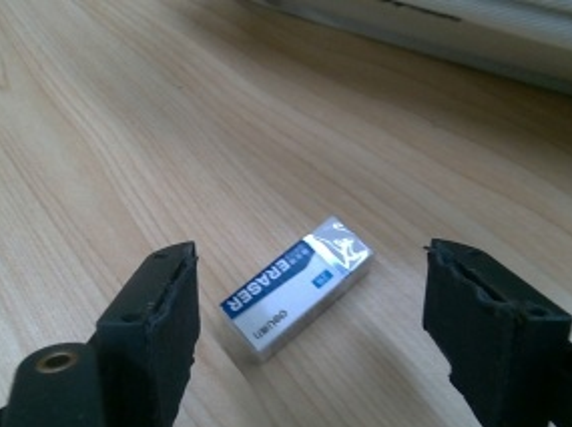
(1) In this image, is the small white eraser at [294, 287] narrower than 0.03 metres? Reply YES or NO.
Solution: YES
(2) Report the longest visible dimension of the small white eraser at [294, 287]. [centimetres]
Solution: about 4.1 centimetres
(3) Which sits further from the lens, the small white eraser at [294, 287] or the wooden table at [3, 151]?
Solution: the wooden table
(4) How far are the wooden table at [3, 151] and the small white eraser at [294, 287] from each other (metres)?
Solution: about 0.124 metres
